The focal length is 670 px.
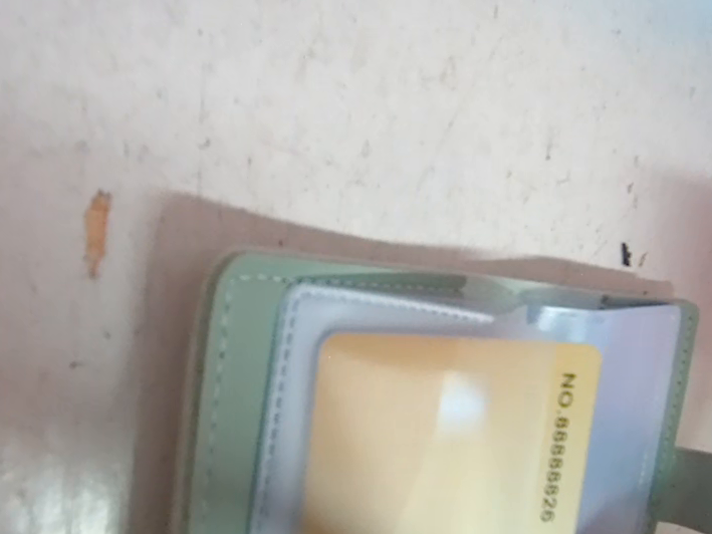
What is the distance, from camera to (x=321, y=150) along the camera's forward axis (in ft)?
0.331

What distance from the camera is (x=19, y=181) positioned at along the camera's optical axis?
73 mm

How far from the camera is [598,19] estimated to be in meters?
0.150

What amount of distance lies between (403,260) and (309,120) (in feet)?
0.094

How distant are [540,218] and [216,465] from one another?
0.086m

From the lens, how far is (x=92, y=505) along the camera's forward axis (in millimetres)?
83

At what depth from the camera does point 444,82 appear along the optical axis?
0.385ft

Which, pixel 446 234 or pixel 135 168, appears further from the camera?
pixel 446 234

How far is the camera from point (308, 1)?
96 mm

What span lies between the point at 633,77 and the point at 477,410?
9.5cm

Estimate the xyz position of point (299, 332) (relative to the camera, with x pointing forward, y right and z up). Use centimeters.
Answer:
(8.9, -0.8, -0.8)

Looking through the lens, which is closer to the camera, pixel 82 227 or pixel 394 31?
pixel 82 227

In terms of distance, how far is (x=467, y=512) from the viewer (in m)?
0.108

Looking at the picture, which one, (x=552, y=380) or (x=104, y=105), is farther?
(x=552, y=380)

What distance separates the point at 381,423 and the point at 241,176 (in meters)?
0.038

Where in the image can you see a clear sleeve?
(300,407)

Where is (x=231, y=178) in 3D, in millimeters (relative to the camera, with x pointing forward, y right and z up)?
(91, -17, 11)

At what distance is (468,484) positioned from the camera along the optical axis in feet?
0.351
